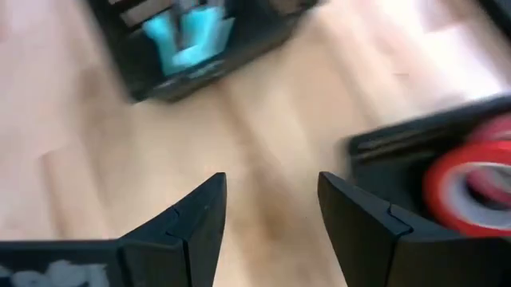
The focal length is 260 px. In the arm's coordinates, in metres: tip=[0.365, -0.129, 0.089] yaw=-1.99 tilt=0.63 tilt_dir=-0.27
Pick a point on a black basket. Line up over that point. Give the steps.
Black basket: pixel (265, 17)
Where the gripper would land: (281, 198)
Offset right in the image ≈ -0.011 m
Offset up in the image ≈ 0.162 m
Image right, in the arm's axes = (cos(yaw), sin(yaw)) = (cos(-1.99), sin(-1.99)) = (-0.407, -0.913)
Image up, in the arm's axes = (-sin(yaw), cos(yaw)) = (0.913, -0.407)
Move = offset right · image right + offset up · image up = -0.011 · (-0.407, -0.913) + 0.162 · (0.913, -0.407) = (0.152, -0.056) m
Target = tip + move = (0.365, -0.129) + (0.152, -0.056) = (0.517, -0.185) m
Length of the move = √(0.152² + (-0.056)²) = 0.162 m
Lined up before the move (within 0.02 m)? 0.162 ≥ 0.02, so no
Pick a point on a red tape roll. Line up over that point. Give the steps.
Red tape roll: pixel (480, 222)
Where the gripper would land: (281, 198)
Offset right in the image ≈ 0.127 m
Offset up in the image ≈ -0.017 m
Image right, in the arm's axes = (cos(yaw), sin(yaw)) = (cos(-1.99), sin(-1.99)) = (-0.407, -0.913)
Image up, in the arm's axes = (-sin(yaw), cos(yaw)) = (0.913, -0.407)
Move = offset right · image right + offset up · image up = 0.127 · (-0.407, -0.913) + (-0.017) · (0.913, -0.407) = (-0.067, -0.109) m
Target = tip + move = (0.365, -0.129) + (-0.067, -0.109) = (0.298, -0.238) m
Length of the move = √((-0.067)² + (-0.109)²) = 0.128 m
Lined up before the move (within 0.02 m)? 0.128 ≥ 0.02, so no
